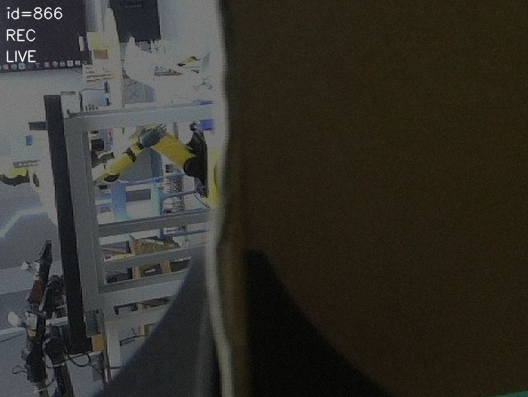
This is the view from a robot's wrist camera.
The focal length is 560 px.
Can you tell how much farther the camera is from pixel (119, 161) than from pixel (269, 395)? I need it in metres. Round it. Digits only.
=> 3.0
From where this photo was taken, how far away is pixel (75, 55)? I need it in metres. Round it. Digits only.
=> 4.7
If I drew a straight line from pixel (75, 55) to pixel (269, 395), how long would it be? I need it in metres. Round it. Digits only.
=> 5.1
